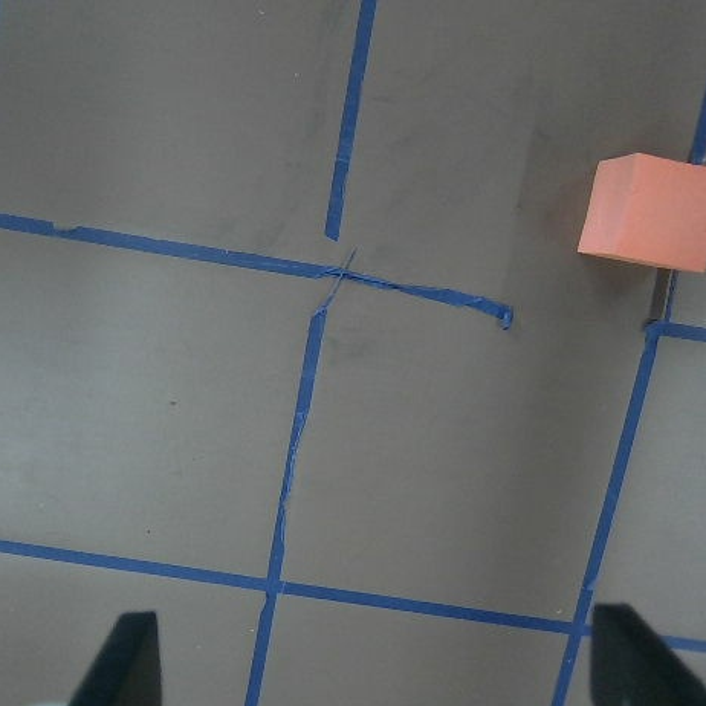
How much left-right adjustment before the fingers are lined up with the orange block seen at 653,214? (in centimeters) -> My estimate is 18.9 cm right.
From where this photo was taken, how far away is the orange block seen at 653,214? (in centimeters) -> Roughly 42.9 cm from the viewpoint.
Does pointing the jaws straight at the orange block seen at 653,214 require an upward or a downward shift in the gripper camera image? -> Needs to go up.
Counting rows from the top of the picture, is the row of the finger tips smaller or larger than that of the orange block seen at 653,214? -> The row number is larger for the finger tips.
